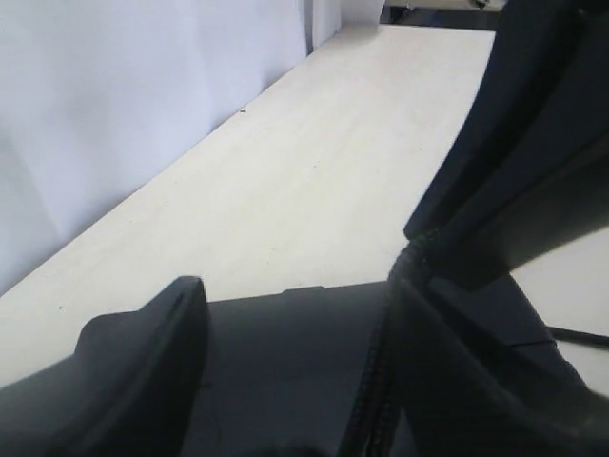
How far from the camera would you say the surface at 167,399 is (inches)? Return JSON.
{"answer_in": 3.6}
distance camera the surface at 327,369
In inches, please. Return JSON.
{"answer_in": 9.8}
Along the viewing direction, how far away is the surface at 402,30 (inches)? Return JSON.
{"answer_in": 36.1}
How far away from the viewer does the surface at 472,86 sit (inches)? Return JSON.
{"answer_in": 26.8}
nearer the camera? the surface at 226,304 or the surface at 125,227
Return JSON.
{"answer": "surface at 226,304"}
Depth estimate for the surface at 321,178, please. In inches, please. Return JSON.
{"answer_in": 20.2}
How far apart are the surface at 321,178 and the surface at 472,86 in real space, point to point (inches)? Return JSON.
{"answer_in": 12.4}
